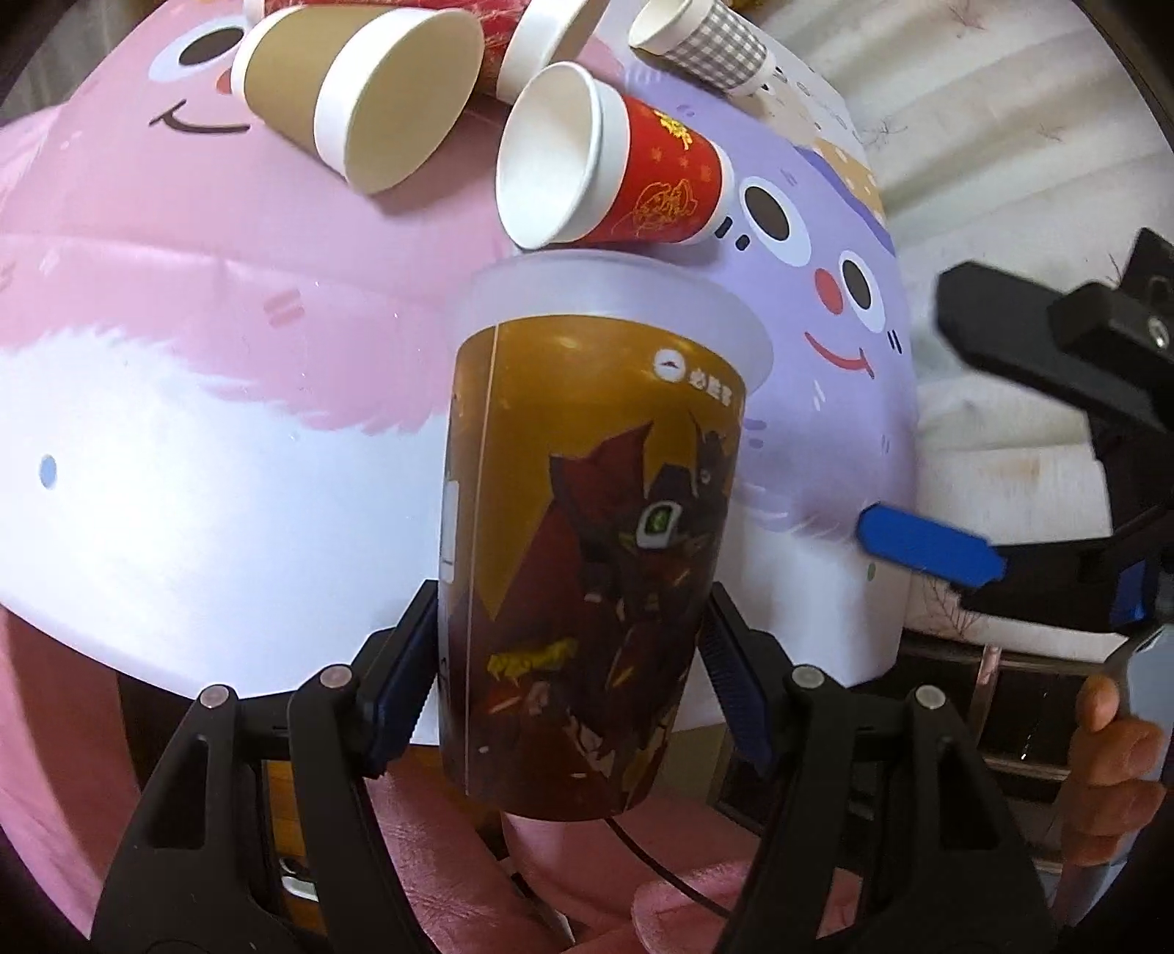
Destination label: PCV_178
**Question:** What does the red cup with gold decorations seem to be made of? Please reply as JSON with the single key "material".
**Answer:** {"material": "paper"}

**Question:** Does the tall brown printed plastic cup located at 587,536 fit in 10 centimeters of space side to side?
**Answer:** Yes

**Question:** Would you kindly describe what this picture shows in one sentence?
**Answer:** A black gripper holds a printed cup in front of a table covered with a cartoon-character cloth, where several other cups lie on their sides.

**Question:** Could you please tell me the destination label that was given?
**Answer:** PCV_178

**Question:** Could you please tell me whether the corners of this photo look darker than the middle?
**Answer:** Yes, the corners are darker.

